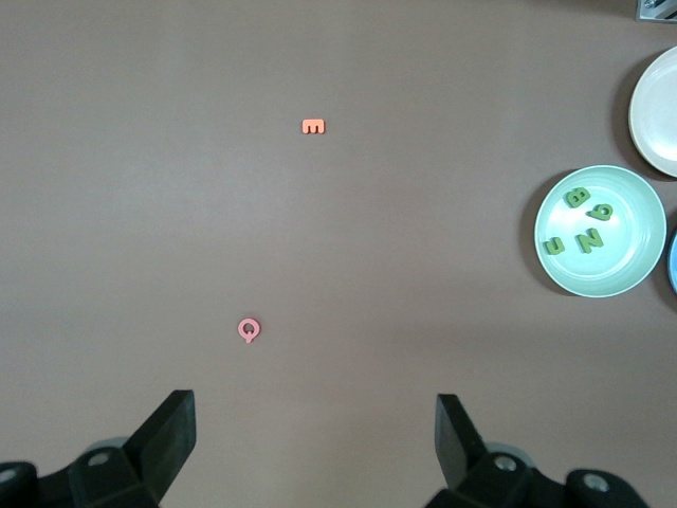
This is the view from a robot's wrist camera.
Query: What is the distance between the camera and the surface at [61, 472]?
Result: approx. 4.2 inches
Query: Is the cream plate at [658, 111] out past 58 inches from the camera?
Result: no
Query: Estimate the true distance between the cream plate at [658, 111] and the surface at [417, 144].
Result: approx. 14.5 inches
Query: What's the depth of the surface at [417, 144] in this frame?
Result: approx. 24.7 inches
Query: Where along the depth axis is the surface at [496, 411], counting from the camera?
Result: approx. 25.9 inches
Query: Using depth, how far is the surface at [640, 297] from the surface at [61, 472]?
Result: approx. 30.2 inches
